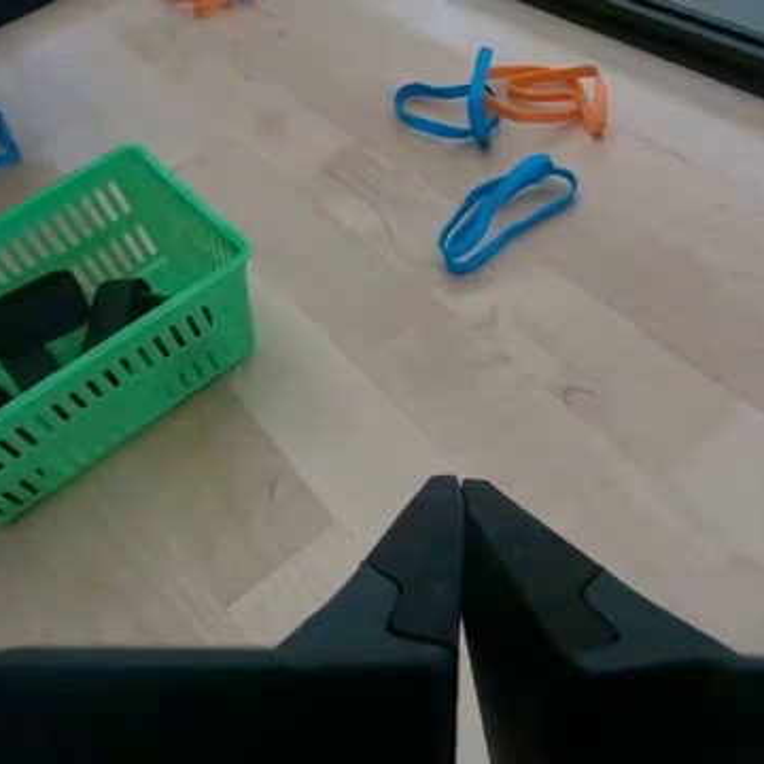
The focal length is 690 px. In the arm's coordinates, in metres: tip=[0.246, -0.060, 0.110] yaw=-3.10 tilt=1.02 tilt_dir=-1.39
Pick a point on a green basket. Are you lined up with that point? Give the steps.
Green basket: at (115, 223)
Where the gripper would land if lowered straight down: (526, 687)
Offset right in the picture ~ -0.166 m
Offset up in the picture ~ 0.201 m
Picture right, in the arm's axes = (cos(yaw), sin(yaw)) = (cos(-3.10), sin(-3.10)) = (-0.999, -0.042)
Picture up, in the arm's axes = (-sin(yaw), cos(yaw)) = (0.042, -0.999)
Move = offset right * picture right + offset up * picture up = -0.166 * (-0.999, -0.042) + 0.201 * (0.042, -0.999) = (0.174, -0.194) m
Goal = tip + move = (0.246, -0.060) + (0.174, -0.194) = (0.420, -0.254) m
Length of the move = sqrt(0.174**2 + (-0.194)**2) = 0.261 m
Lined up (within 0.02 m)? 0.261 >= 0.02, so no
